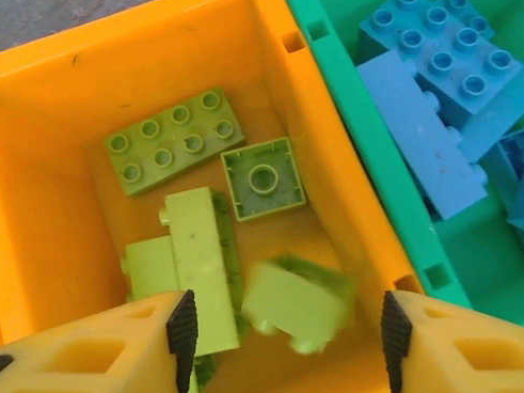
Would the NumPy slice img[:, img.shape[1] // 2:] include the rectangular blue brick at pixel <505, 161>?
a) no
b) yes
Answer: b) yes
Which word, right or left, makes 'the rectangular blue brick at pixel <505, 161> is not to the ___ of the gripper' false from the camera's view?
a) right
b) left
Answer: a) right
